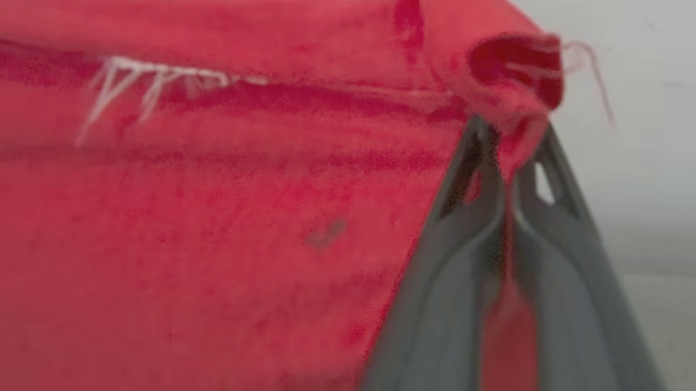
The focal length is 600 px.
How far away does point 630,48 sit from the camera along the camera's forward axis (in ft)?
1.297

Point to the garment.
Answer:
[94,211]

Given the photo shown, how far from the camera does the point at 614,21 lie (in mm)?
386

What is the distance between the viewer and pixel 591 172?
0.482 meters

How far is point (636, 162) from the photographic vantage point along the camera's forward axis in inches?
18.23
